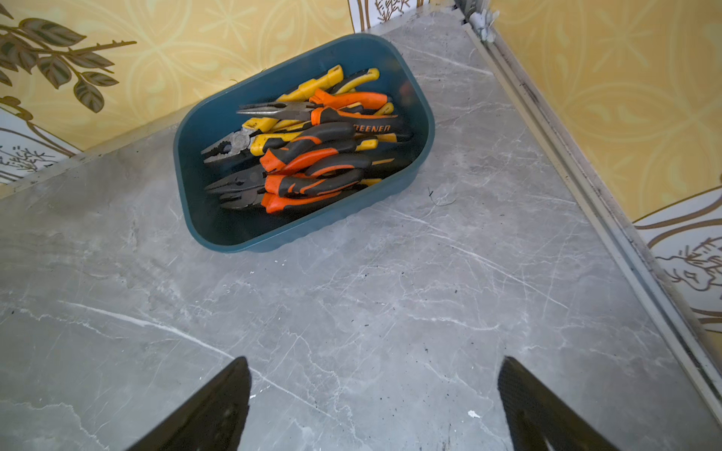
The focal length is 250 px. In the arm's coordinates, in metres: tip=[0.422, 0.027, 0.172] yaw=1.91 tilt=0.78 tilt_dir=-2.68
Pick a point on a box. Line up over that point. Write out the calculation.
Box: pixel (184, 156)
Going straight down, the gripper lands at: (388, 335)
Error right in the image ≈ -0.202 m
Error up in the image ≈ 0.159 m
Image right, in the arm's axes = (cos(yaw), sin(yaw)) = (cos(1.91), sin(1.91)) = (-0.333, 0.943)
Image up, in the arm's axes = (-sin(yaw), cos(yaw)) = (-0.943, -0.333)
Move = error right × image right + error up × image up = -0.202 × (-0.333, 0.943) + 0.159 × (-0.943, -0.333) = (-0.083, -0.243) m
Target = tip + move = (0.422, 0.027) + (-0.083, -0.243) = (0.339, -0.216) m
Distance to move = √((-0.083)² + (-0.243)²) = 0.257 m
Lined up to begin with (within 0.02 m)? 0.257 ≥ 0.02, so no
